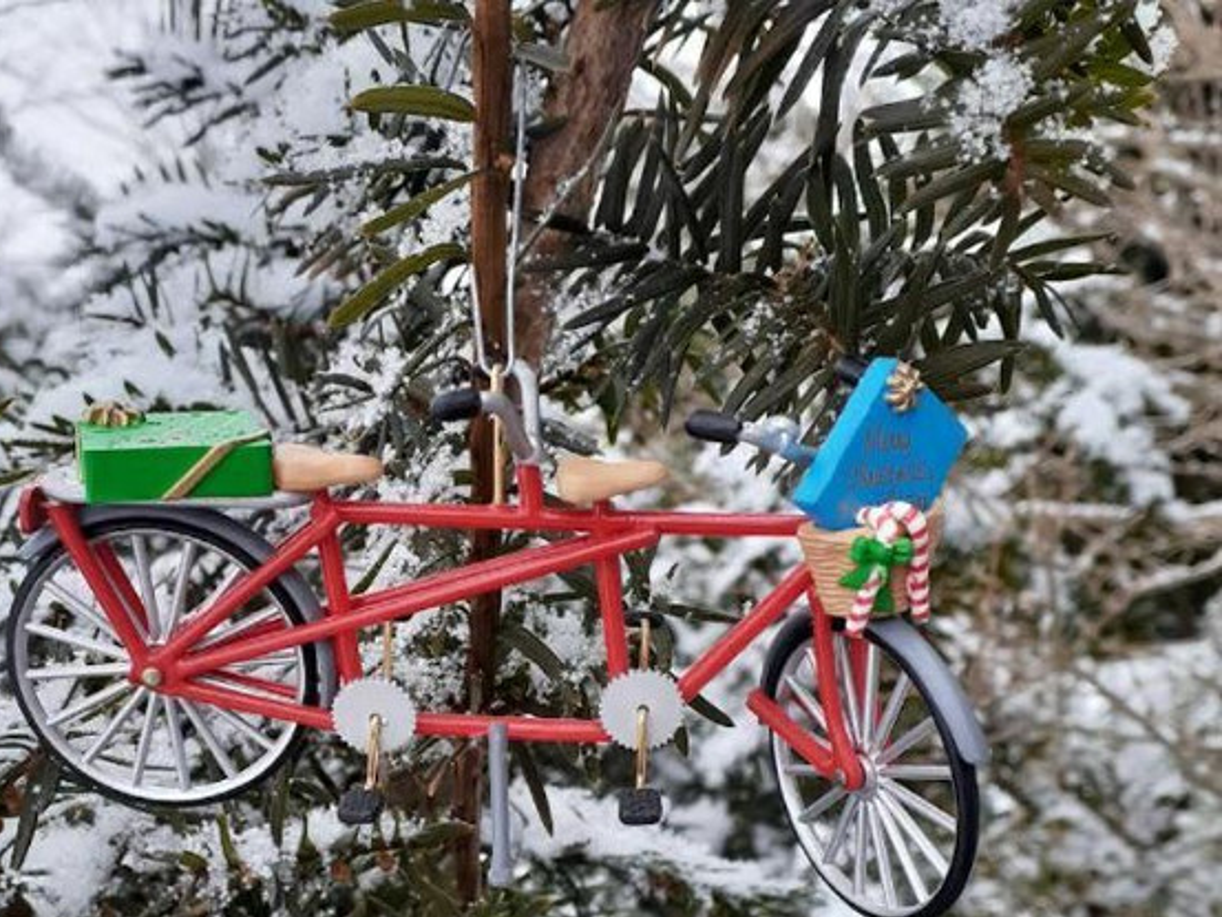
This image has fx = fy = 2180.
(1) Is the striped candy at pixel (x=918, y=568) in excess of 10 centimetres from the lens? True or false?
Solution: True.
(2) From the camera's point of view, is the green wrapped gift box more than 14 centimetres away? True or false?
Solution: True.
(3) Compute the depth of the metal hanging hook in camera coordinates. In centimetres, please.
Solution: ~34.8 centimetres.
